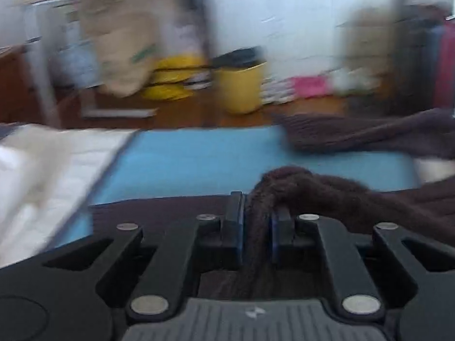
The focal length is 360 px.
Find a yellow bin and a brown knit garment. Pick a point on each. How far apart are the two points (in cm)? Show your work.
Yellow bin: pixel (238, 87), depth: about 155.4 cm
Brown knit garment: pixel (450, 211), depth: about 38.4 cm
Difference across the image: about 40.5 cm
Depth difference = 155.4 - 38.4 = 117.0 cm
Straight-line distance = sqrt(difference across the image^2 + depth difference^2) = sqrt(40.5^2 + 117.0^2) = 123.8 cm
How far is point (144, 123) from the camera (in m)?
1.60
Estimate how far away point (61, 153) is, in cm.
60.1
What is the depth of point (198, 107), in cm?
171.7
